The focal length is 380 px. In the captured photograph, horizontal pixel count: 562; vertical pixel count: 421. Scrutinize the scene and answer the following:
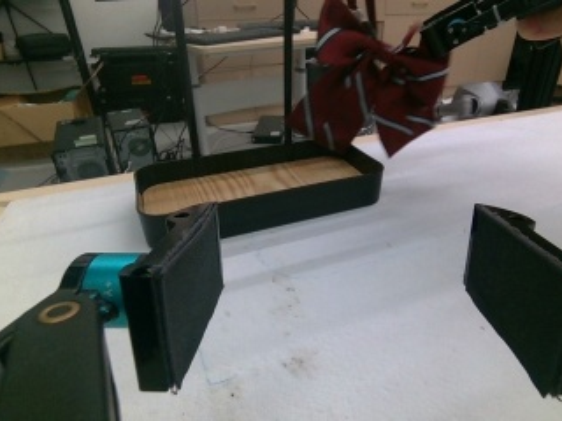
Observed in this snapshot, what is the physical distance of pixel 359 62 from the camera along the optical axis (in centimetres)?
31.7

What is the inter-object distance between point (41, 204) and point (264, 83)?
1.78m

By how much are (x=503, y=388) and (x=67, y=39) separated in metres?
3.06

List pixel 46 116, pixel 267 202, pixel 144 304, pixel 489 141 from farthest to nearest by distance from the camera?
1. pixel 46 116
2. pixel 489 141
3. pixel 267 202
4. pixel 144 304

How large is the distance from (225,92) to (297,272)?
175.3cm

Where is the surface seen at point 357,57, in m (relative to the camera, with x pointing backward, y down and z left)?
(-0.315, -0.129, -0.064)

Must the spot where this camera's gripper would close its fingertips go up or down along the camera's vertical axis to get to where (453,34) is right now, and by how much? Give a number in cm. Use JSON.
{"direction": "up", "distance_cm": 13.6}

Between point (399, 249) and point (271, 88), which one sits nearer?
point (399, 249)

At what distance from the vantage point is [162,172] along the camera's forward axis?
0.36 m

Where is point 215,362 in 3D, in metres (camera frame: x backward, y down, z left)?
(-0.202, 0.079, 0.034)

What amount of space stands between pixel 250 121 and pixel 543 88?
5.968ft

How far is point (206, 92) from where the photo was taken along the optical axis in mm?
1809

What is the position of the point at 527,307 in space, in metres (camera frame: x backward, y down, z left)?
(-0.077, 0.021, -0.052)

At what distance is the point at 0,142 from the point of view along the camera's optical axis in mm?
2252

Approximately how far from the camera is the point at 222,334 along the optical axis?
0.714ft

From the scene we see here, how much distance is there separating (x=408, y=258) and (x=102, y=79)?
9.275ft

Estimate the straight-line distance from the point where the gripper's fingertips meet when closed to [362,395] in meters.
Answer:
0.11

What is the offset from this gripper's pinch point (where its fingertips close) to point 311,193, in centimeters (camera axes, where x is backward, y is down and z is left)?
(-19.4, -2.1, -0.8)

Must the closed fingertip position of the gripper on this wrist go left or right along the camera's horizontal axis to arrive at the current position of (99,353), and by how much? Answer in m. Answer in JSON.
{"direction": "left", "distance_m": 0.044}

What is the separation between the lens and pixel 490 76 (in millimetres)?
2824

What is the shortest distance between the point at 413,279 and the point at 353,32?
203 millimetres

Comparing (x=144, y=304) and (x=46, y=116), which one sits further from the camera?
(x=46, y=116)

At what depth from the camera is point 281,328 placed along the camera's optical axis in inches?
8.58

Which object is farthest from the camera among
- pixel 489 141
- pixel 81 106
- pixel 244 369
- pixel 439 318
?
pixel 81 106

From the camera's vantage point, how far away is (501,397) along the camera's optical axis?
172 mm

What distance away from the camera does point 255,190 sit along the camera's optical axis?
1.151 ft

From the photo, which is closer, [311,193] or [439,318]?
[439,318]
